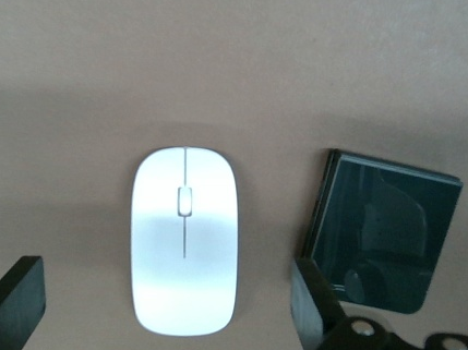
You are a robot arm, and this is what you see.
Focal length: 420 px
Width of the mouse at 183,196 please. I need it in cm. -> 5.5 cm
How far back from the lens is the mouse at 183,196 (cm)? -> 21.8 cm
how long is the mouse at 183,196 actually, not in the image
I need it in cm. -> 10.5 cm
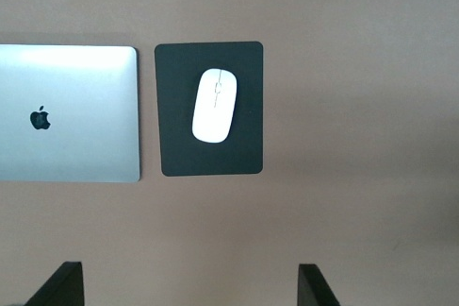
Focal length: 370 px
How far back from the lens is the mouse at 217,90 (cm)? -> 54.2 cm
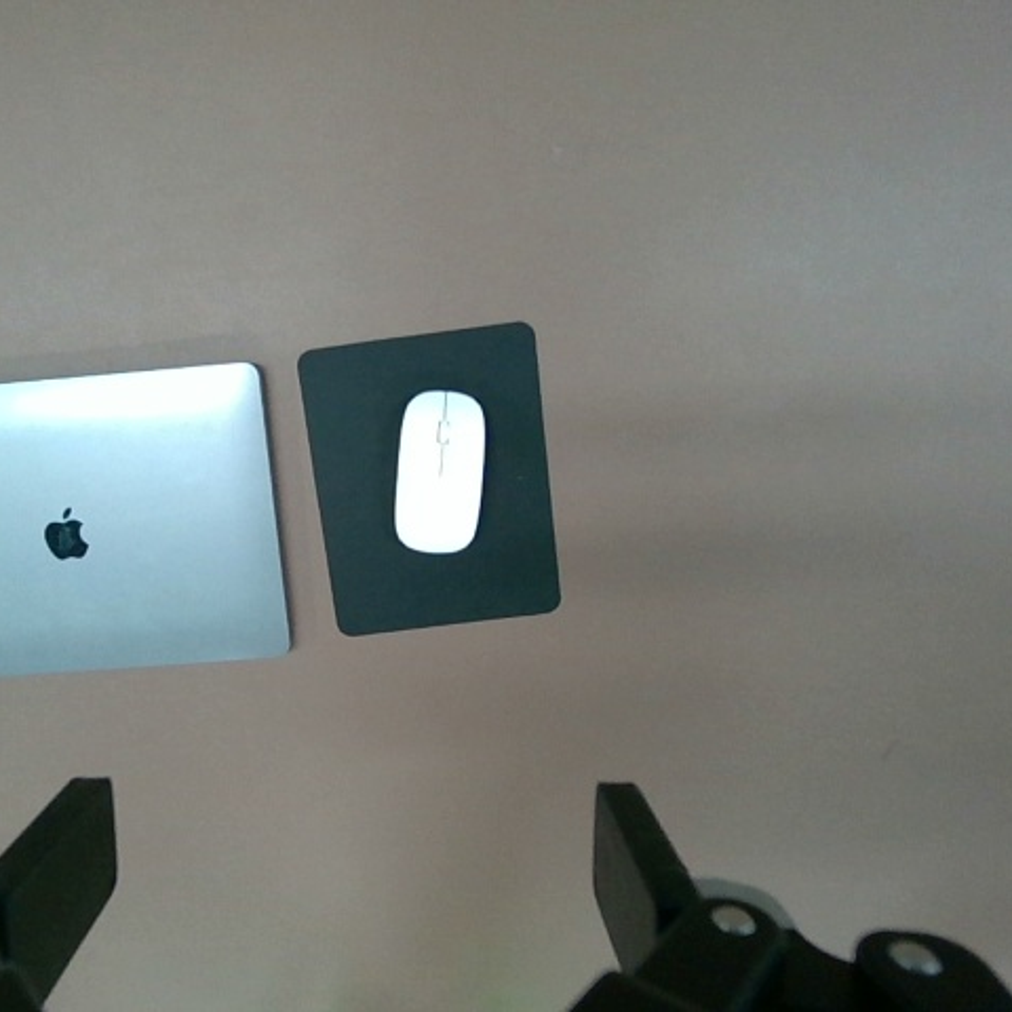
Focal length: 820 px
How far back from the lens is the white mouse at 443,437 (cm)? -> 55.0 cm
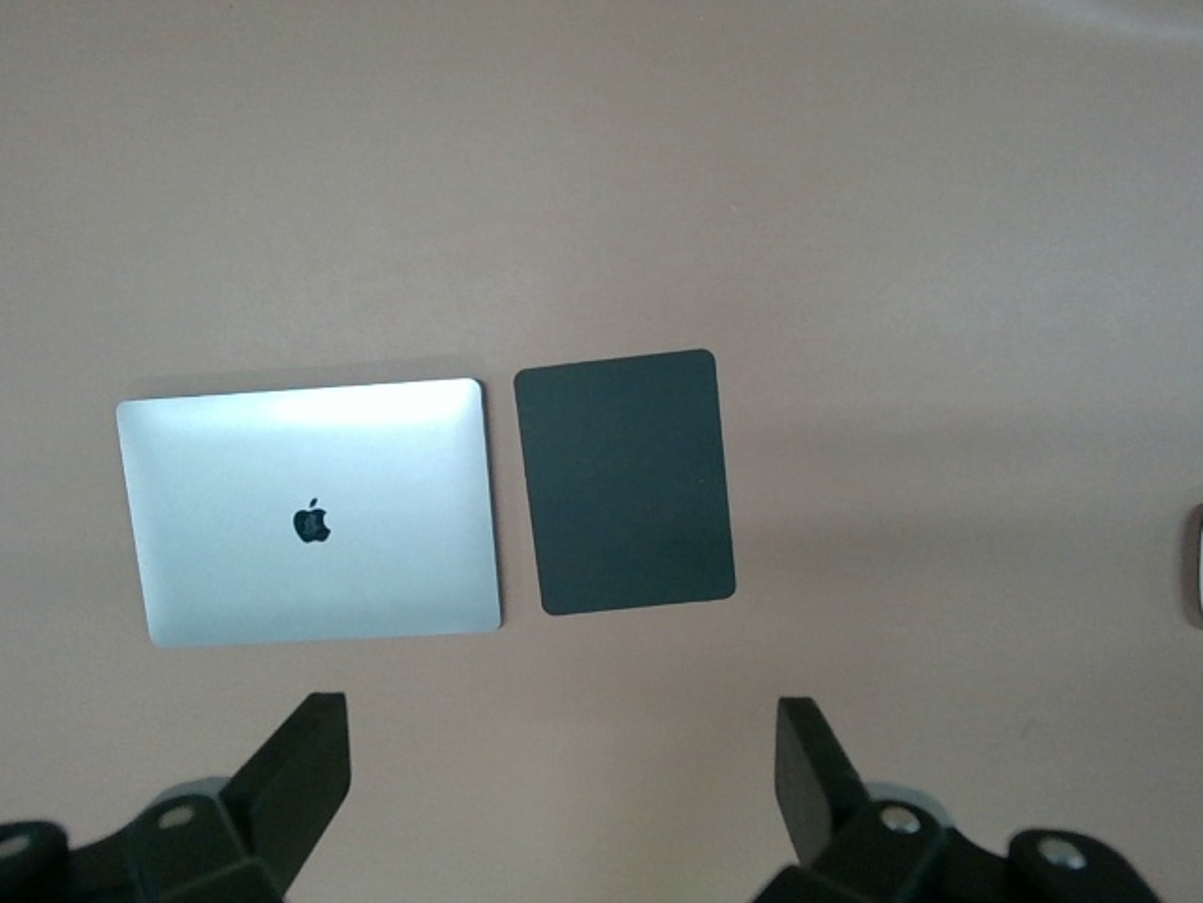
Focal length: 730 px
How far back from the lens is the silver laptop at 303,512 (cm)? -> 60.5 cm
